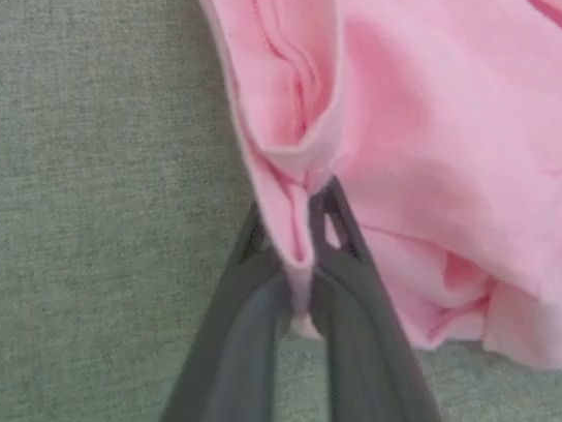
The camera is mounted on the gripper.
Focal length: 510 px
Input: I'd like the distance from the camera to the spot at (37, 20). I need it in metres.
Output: Maybe 0.133 m.
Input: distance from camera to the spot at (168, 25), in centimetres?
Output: Its depth is about 14.1 cm.
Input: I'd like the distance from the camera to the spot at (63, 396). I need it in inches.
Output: 4.5 in from the camera.
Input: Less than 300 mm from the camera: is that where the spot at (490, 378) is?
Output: Yep
